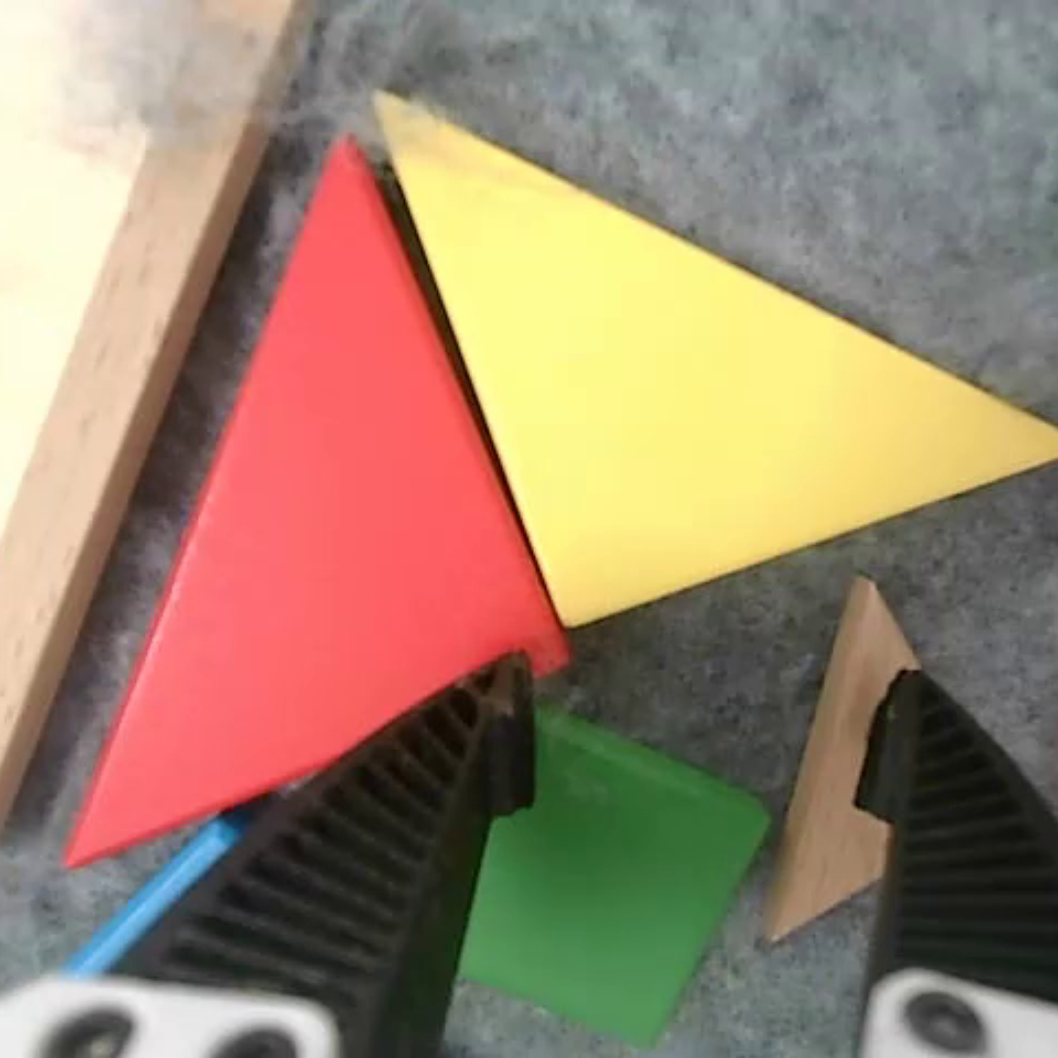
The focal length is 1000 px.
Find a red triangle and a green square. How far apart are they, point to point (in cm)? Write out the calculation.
Red triangle: at (322, 552), depth ≈ 12.2 cm
Green square: at (598, 871), depth ≈ 12.7 cm
Difference across the image ≈ 5.3 cm
Depth difference = 12.7 − 12.2 = 0.5 cm
Total distance = √(difference across the image² + depth difference²) = √(5.3² + 0.5²) = 5.3 cm
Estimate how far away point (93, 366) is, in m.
0.118
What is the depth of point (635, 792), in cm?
12.6
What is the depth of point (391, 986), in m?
0.076
